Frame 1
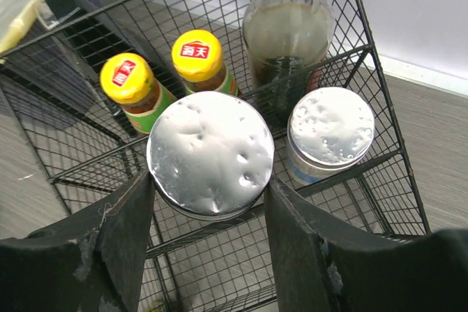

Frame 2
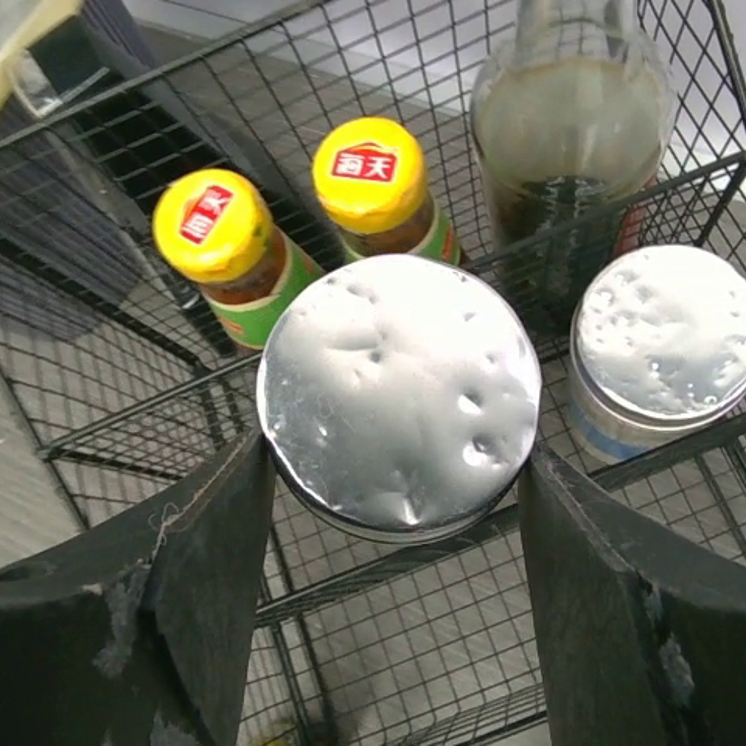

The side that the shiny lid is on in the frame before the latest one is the left.
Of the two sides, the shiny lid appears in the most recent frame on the left.
